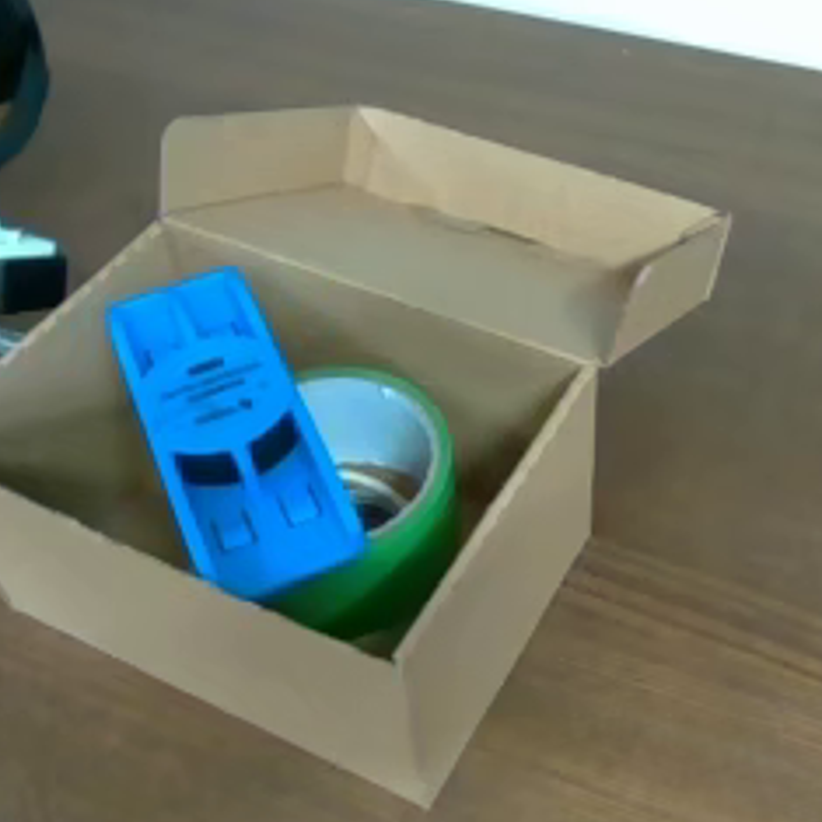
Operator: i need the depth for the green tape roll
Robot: Somewhere near 428 mm.
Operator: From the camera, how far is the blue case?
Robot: Looks like 373 mm.
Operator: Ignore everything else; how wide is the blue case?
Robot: Approximately 50 mm.
